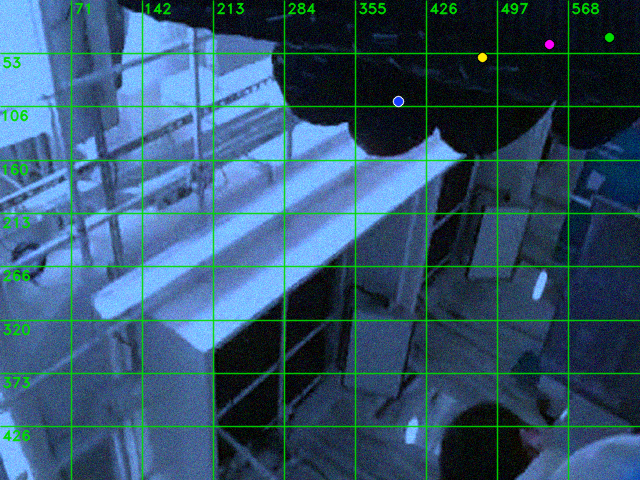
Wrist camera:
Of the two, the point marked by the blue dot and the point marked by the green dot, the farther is the point marked by the blue dot.
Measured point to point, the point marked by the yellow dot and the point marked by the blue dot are 3.3 centimeters apart.
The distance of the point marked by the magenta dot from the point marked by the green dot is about 0.6 centimeters.
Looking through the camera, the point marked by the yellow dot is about 7.2 centimeters away.
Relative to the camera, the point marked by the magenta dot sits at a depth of 6.7 centimeters.
